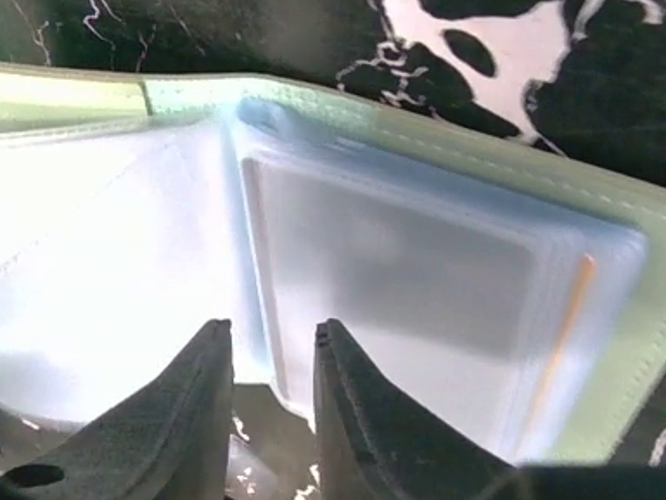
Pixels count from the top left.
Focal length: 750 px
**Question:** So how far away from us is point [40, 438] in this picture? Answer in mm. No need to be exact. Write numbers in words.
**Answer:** Three hundred ninety-four millimetres

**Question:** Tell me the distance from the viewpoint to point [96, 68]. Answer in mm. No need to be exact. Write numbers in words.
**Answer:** One hundred fifty-four millimetres

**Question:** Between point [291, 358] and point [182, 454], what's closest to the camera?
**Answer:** Point [182, 454]

